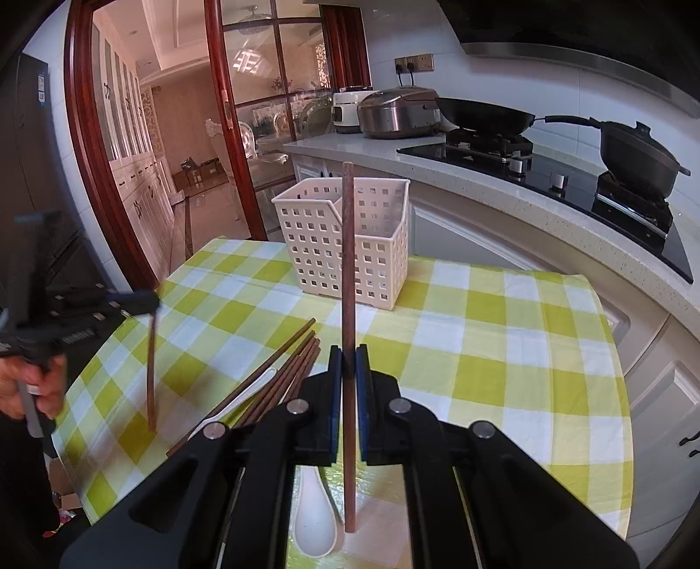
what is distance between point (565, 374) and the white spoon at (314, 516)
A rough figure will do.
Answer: 29 centimeters.
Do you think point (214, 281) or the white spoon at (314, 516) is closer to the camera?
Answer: The white spoon at (314, 516).
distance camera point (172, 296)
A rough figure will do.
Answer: 43 centimeters.
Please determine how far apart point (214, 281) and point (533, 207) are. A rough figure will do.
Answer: 58 centimeters.
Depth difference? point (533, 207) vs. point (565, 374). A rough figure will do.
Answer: 14 centimeters.
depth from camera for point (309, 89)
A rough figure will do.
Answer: 125 centimeters.
